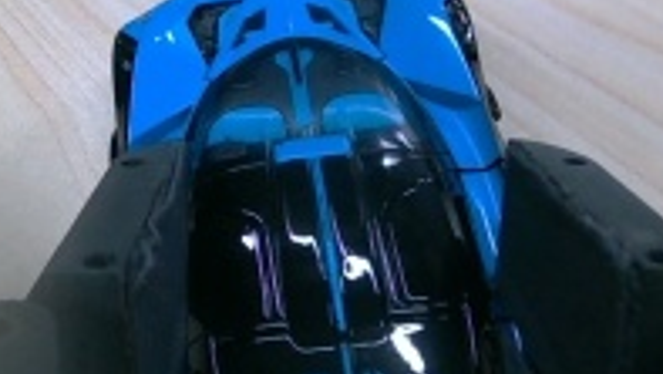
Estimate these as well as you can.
Input: how far apart the blue toy car at (321,244) and the surface at (65,220)
Give it in inches. No need to be exact.
Output: 3 inches
Input: Is the surface at (11,119) more in the foreground than the blue toy car at (321,244)?
A: Yes
B: No
Output: B
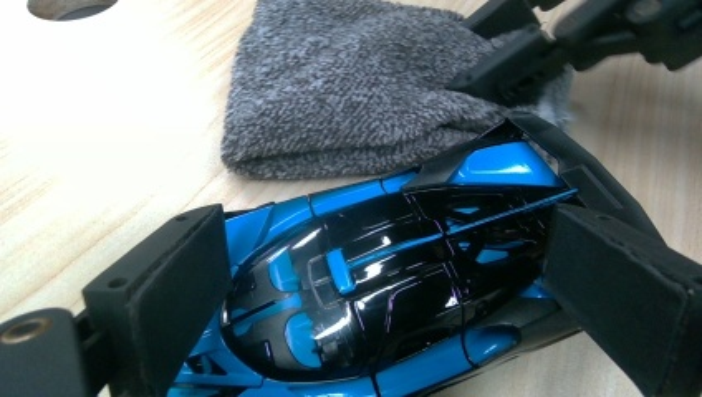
Input: how far apart the surface at (194,19) and the blue-and-black toy car at (389,273)
A: 5 inches
B: 8 inches
Output: B
Input: Is the surface at (519,27) more in the foreground than the blue-and-black toy car at (389,273)?
A: No
B: Yes
Output: A
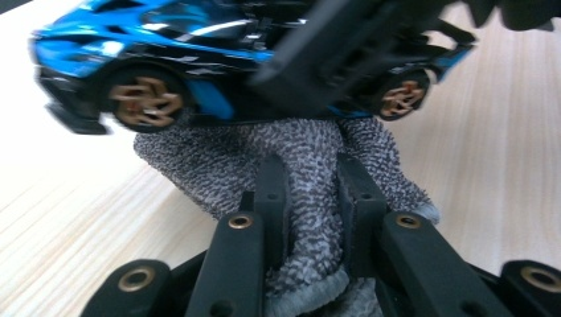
Input: how far apart the surface at (484,181) and the grey cloth at (291,164)
A: 6 inches
B: 12 inches
Output: A
Input: Is the surface at (218,147) more in the foreground than the surface at (78,97)?
A: No
B: Yes
Output: A
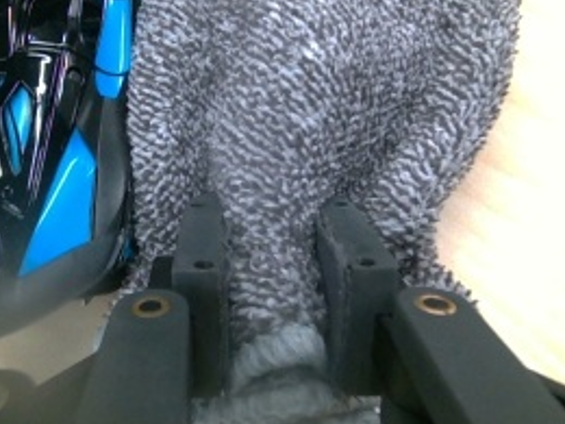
Input: how far apart the cloth at (331,107) and the surface at (85,98)
A: 2 inches
B: 1 inch
Output: A
